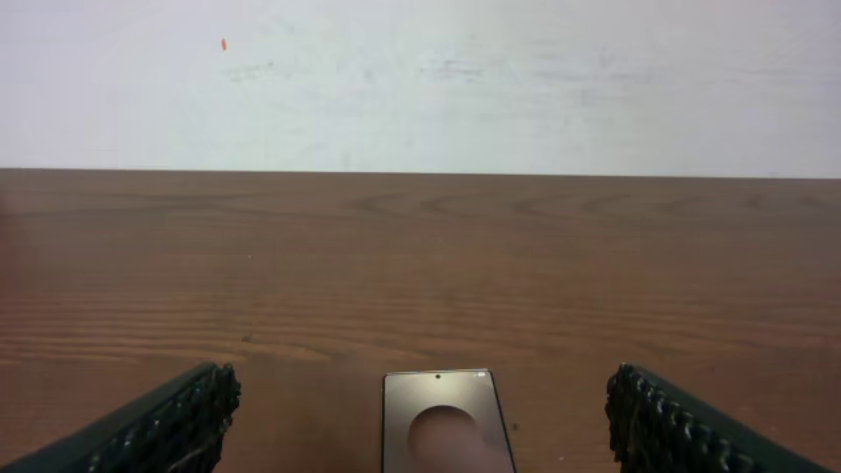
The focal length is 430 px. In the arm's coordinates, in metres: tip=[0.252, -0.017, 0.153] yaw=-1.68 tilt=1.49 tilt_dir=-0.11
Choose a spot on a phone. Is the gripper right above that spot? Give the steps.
Phone: at (444, 435)
Spot straight below the gripper: below the picture
Offset right in the picture ~ 0.020 m
Offset up in the picture ~ 0.101 m
Picture right, in the arm's axes = (cos(yaw), sin(yaw)) = (cos(-1.68), sin(-1.68)) = (-0.109, -0.994)
Picture up, in the arm's axes = (-sin(yaw), cos(yaw)) = (0.994, -0.109)
Move = offset right * picture right + offset up * picture up = 0.020 * (-0.109, -0.994) + 0.101 * (0.994, -0.109) = (0.098, -0.031) m
New position = tip + move = (0.252, -0.017) + (0.098, -0.031) = (0.350, -0.048) m
Length of the move = sqrt(0.098**2 + (-0.031)**2) = 0.103 m
Lined up (within 0.02 m)? 0.103 >= 0.02, so no
